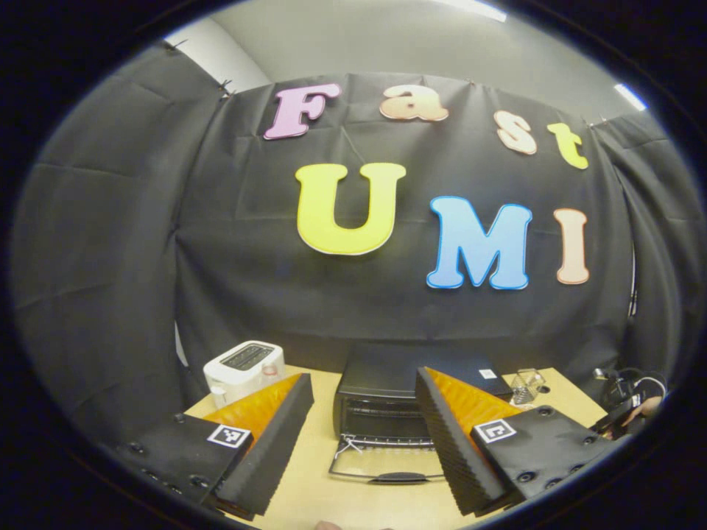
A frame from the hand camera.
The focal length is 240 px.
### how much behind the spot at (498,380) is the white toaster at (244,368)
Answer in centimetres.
My estimate is 9.2 centimetres.

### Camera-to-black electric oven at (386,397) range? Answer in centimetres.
Maybe 34.7 centimetres.

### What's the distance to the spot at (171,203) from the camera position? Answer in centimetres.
Roughly 66.4 centimetres.

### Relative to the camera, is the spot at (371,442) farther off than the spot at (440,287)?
No.

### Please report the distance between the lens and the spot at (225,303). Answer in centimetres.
75.9 centimetres, roughly.

